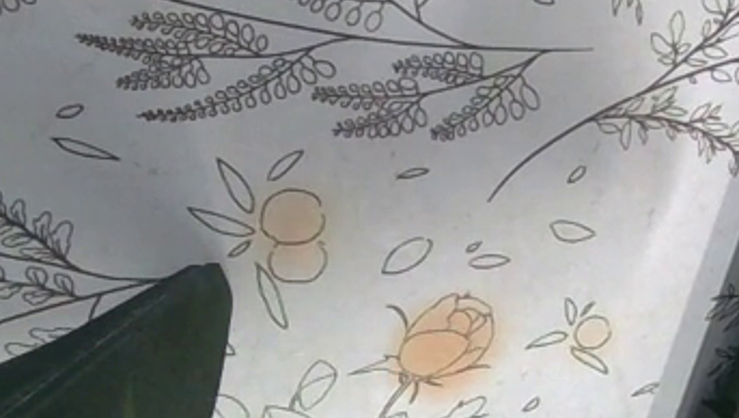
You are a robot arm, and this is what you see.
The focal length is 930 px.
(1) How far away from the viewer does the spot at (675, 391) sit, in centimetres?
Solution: 18.9 centimetres
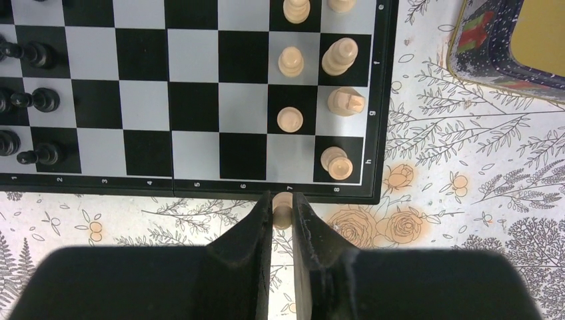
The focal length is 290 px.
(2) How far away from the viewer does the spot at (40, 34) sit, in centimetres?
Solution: 17.9 centimetres
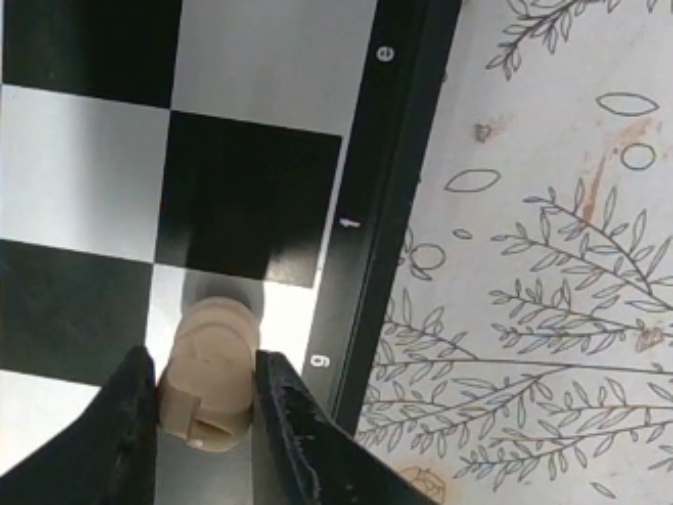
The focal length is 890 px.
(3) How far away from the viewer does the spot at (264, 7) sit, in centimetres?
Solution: 15.2 centimetres
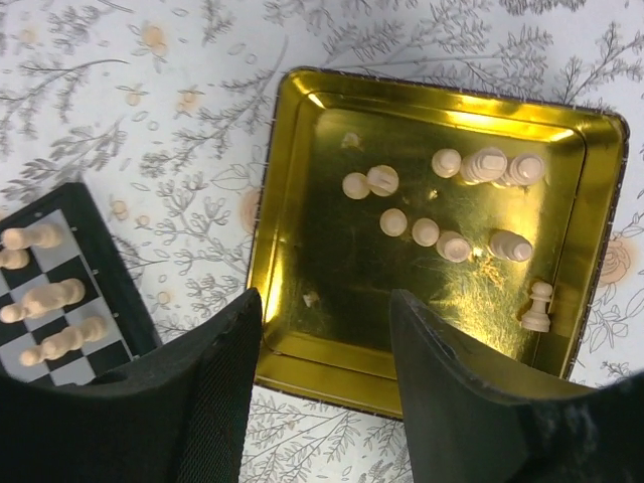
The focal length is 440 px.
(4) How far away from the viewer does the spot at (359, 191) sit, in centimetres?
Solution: 25.7 centimetres
